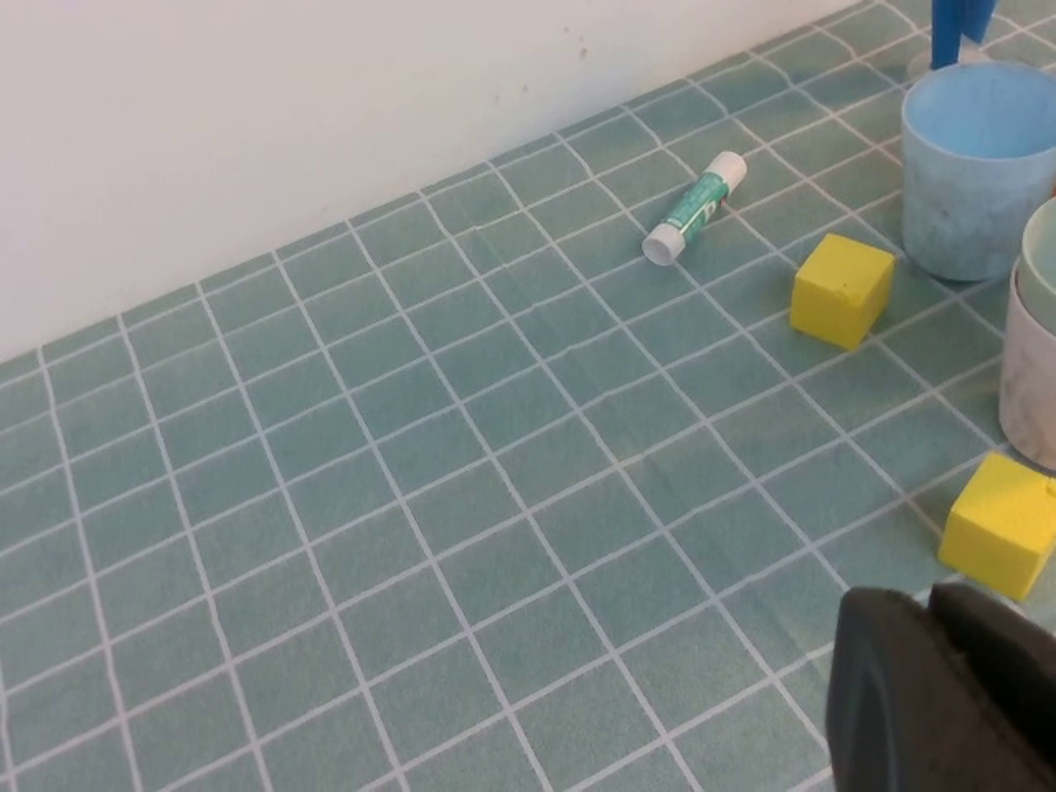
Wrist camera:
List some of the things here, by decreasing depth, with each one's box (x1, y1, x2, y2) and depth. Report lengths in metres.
1. green glue stick: [642, 152, 747, 266], 0.569 m
2. light blue cup: [903, 63, 1056, 280], 0.502 m
3. yellow cube: [790, 234, 896, 350], 0.470 m
4. yellow cube: [939, 454, 1056, 601], 0.378 m

